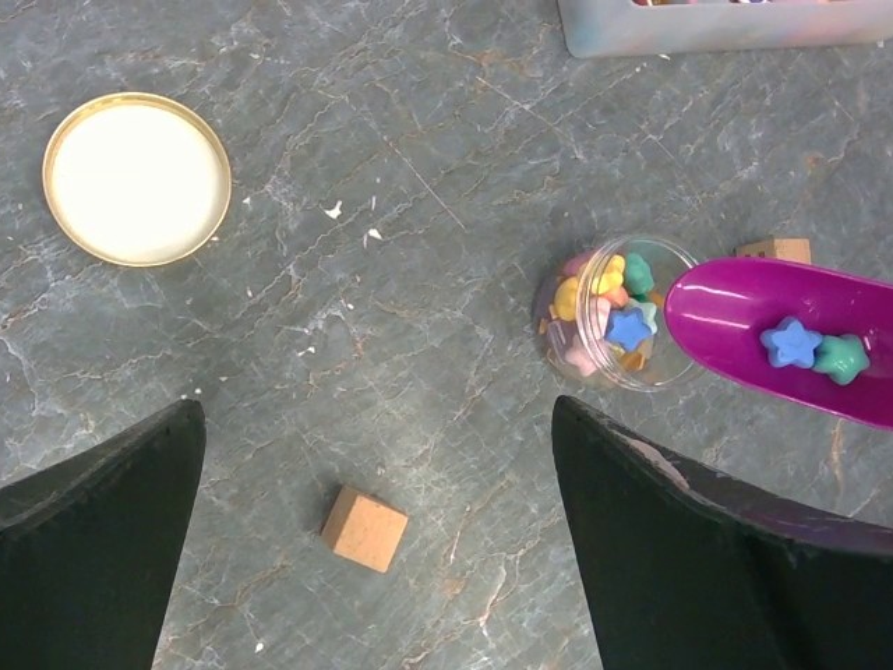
Prompt: Teleop here, how wide is the round gold-rimmed lid seen at (137, 164) so I can set the jaws (cm)? Tell me briefly.
Response: Best guess: 8.7 cm.

Prompt: Estimate the camera's range to the magenta scoop seen at (733, 296). Answer in cm. Tell me briefly.
Response: The camera is 27.7 cm from the magenta scoop seen at (733, 296).

Prompt: Give me the range from the camera to the round gold-rimmed lid seen at (137, 164). Answer in cm. Tell me briefly.
Response: About 29.7 cm.

